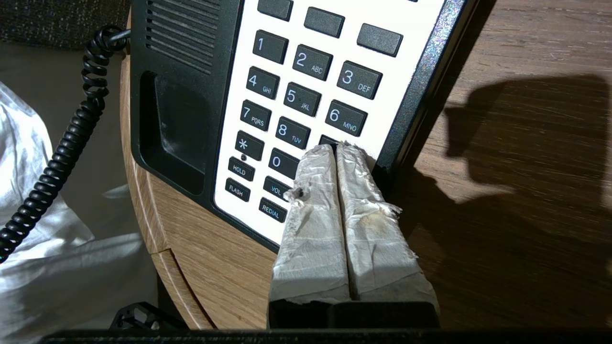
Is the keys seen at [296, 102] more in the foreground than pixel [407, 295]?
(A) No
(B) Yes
A
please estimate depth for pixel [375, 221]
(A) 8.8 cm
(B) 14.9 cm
A
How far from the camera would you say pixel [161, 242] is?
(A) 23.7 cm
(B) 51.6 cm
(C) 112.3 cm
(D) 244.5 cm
A
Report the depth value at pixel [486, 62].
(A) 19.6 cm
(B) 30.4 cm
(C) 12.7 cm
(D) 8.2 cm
C
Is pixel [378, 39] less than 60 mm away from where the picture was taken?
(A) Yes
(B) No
B
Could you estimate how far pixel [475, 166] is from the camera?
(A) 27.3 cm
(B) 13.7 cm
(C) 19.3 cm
B
